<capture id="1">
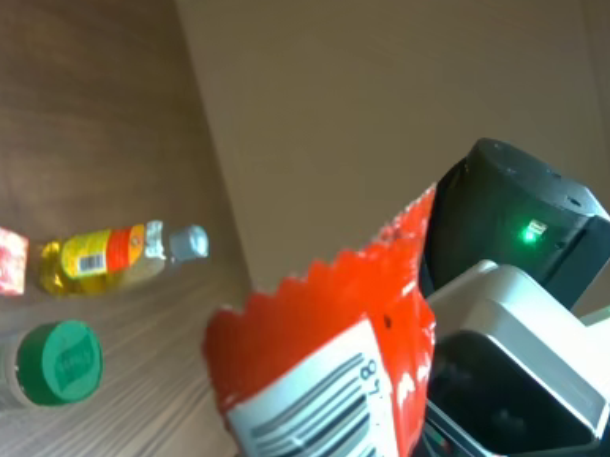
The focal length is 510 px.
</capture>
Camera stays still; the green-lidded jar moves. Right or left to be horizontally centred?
right
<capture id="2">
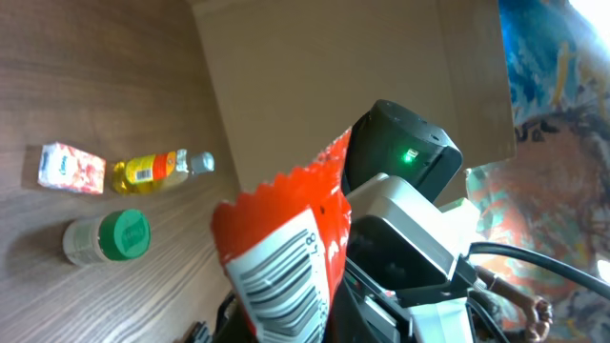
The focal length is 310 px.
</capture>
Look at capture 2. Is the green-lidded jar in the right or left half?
left
